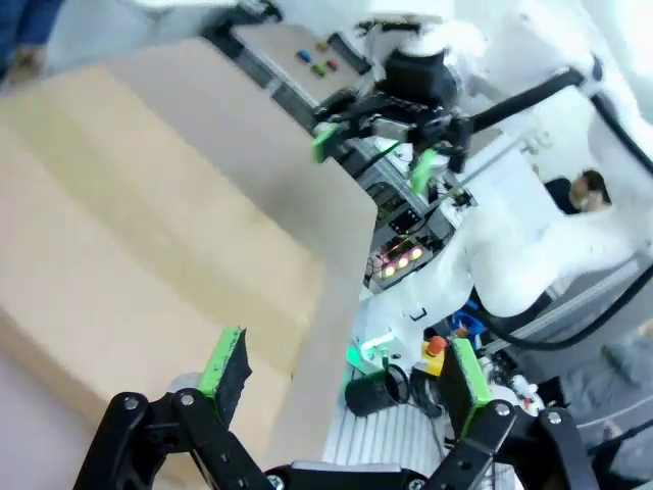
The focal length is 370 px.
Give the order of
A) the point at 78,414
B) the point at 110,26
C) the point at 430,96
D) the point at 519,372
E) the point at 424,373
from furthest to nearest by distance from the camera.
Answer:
1. the point at 110,26
2. the point at 519,372
3. the point at 424,373
4. the point at 430,96
5. the point at 78,414

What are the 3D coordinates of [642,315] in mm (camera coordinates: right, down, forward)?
(2184, 456, 1864)

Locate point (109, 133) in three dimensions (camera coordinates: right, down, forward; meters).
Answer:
(-0.196, -0.105, 0.283)

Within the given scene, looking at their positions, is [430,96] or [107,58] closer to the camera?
[430,96]

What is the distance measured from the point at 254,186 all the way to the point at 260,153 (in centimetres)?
9.6

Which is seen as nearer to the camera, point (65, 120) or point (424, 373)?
point (65, 120)

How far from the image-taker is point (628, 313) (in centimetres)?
199.9

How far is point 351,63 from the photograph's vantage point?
8.805 feet

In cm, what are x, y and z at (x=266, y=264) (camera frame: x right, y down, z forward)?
(-5.6, 1.4, 34.4)

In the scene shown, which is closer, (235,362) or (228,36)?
(235,362)

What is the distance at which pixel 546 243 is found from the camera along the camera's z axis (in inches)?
21.72

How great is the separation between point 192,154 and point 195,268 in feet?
0.436

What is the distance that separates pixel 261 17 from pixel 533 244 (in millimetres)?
2676

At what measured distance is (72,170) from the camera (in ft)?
0.779

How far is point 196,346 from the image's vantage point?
0.246 meters

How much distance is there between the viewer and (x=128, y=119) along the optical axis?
0.308 m

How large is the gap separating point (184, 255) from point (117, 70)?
0.421 meters

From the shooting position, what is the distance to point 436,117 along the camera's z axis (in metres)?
0.325

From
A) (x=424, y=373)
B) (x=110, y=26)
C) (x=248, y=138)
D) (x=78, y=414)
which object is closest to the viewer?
(x=78, y=414)

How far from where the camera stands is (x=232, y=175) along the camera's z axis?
1.817ft

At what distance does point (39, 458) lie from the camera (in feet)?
0.618

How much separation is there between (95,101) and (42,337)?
234 millimetres

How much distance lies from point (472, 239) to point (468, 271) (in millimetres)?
63
